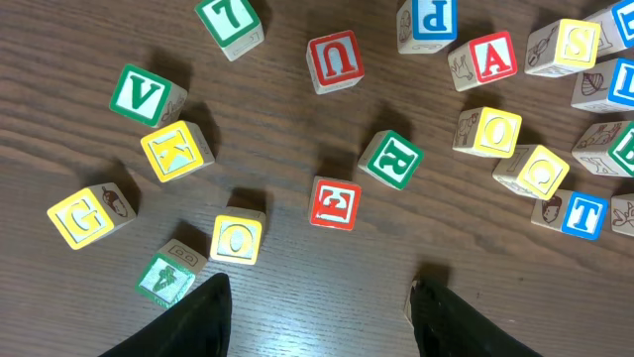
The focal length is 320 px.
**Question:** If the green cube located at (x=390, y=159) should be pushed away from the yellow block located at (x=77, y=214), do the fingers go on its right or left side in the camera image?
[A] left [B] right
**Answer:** [A] left

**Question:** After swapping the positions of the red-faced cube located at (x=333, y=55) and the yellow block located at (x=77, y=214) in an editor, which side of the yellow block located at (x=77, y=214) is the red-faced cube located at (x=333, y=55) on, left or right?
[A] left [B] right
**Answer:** [A] left

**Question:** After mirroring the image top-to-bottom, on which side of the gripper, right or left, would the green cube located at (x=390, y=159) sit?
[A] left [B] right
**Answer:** [B] right

